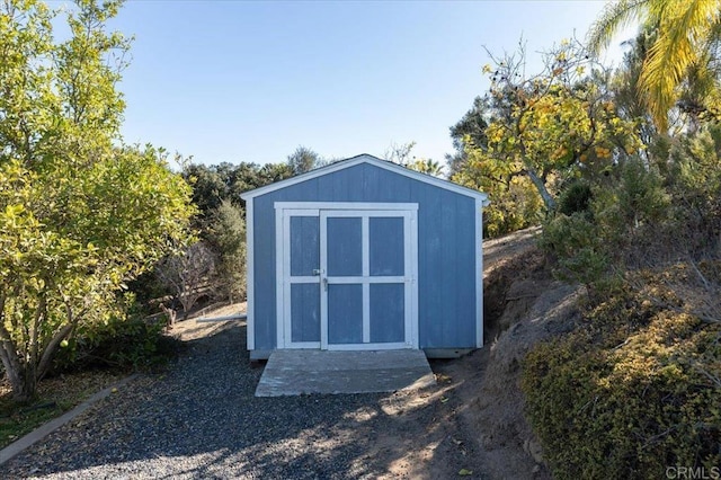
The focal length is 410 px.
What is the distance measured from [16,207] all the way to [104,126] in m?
2.23

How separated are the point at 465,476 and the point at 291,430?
5.40ft

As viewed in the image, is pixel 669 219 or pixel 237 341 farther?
pixel 237 341

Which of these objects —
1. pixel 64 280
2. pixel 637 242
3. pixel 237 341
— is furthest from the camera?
pixel 237 341

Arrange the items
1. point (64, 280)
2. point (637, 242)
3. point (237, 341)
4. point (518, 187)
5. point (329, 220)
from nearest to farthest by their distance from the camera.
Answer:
point (64, 280), point (637, 242), point (329, 220), point (237, 341), point (518, 187)

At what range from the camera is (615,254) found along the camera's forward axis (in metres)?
4.55

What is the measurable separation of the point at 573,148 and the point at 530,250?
2.09 metres

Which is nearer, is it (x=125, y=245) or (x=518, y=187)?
(x=125, y=245)

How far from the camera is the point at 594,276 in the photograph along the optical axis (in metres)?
3.64

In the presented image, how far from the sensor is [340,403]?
4.48 m

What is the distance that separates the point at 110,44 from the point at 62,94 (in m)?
0.87

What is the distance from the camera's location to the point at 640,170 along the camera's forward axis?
4.37m

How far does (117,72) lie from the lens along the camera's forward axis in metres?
5.35

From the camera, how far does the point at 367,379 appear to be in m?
5.11

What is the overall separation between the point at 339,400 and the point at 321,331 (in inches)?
64.1

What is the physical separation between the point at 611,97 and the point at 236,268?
1170cm

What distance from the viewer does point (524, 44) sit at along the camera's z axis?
7.84 m

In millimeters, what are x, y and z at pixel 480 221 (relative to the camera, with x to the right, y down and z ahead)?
(1831, -284, 6273)

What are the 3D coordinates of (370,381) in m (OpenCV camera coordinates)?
(0.12, 1.73, 5.04)

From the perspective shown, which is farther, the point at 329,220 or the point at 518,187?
the point at 518,187

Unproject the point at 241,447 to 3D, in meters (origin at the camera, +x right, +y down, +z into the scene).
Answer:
(-1.03, 1.80, 3.57)

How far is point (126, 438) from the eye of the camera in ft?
12.3

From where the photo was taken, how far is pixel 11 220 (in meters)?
3.21
